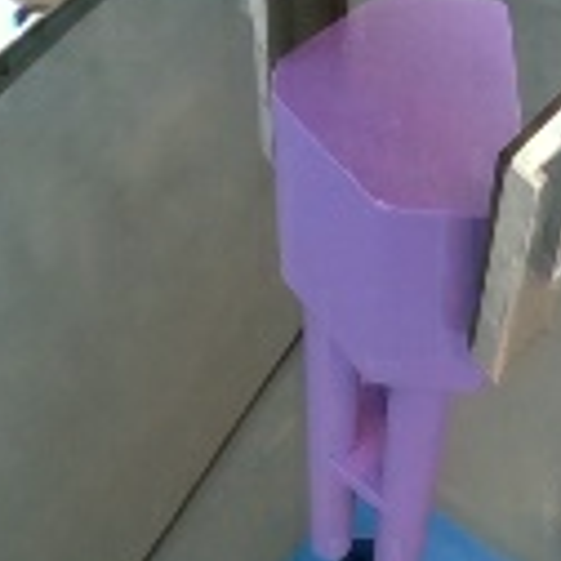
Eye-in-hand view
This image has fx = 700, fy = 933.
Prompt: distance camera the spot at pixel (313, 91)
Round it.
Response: 0.15 m

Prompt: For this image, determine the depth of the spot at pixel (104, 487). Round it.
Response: 0.42 m

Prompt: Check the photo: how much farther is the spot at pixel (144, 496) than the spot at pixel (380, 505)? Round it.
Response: 0.22 m

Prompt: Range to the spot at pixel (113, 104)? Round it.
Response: 0.45 m

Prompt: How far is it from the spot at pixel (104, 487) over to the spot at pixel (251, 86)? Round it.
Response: 0.23 m

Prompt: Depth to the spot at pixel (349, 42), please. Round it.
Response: 0.15 m

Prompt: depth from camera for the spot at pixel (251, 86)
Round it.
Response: 0.51 m

